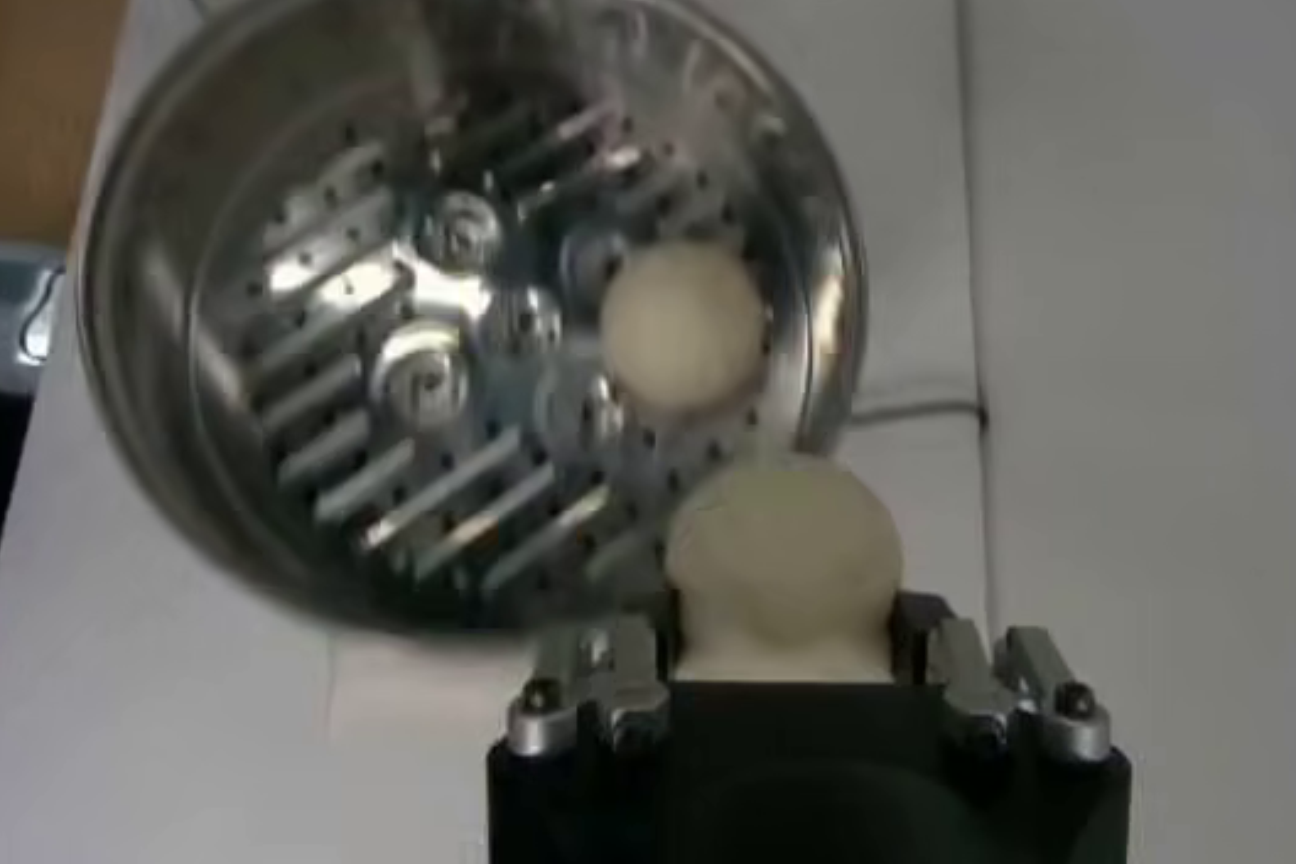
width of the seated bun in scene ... 75 mm
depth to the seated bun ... 358 mm
